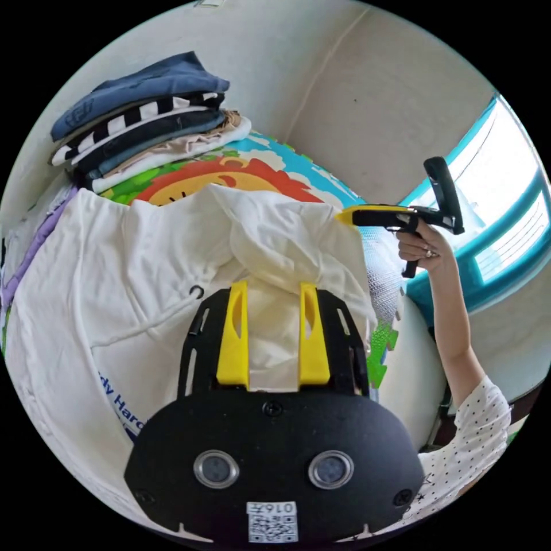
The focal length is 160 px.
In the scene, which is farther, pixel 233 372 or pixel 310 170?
pixel 310 170

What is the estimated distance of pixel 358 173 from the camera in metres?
1.030

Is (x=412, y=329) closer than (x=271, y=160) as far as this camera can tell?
No

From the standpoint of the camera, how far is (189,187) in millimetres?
264

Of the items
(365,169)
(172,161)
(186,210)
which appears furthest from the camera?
(365,169)

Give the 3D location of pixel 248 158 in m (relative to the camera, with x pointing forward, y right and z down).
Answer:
(0.366, -0.082, -0.337)

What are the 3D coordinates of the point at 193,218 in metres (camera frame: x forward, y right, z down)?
(0.212, -0.127, -0.094)

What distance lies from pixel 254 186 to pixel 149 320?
0.311m

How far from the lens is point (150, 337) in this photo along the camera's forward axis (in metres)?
0.138

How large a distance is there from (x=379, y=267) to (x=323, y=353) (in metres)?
0.339

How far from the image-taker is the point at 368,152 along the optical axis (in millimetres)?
872

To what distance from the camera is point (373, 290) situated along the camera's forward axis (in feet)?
0.942

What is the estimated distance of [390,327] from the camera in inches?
10.62

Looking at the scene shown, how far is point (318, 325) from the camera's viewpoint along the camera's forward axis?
0.084 metres

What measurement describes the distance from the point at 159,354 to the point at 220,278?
4.51 inches

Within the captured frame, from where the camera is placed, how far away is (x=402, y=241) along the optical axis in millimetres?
201

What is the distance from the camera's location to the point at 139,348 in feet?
0.424

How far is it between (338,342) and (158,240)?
236 millimetres

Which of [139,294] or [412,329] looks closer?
[139,294]

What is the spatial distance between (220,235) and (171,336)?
0.140 meters

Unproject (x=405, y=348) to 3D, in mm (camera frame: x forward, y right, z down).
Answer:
(1182, 1221, 644)

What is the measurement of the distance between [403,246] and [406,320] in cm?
167.3

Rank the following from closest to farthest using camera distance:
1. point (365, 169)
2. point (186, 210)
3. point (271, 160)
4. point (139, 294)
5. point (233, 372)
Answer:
point (233, 372) < point (139, 294) < point (186, 210) < point (271, 160) < point (365, 169)
